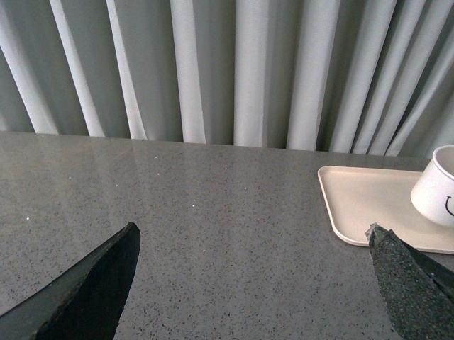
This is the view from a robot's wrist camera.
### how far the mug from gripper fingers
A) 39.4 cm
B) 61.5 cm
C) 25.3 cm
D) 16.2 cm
A

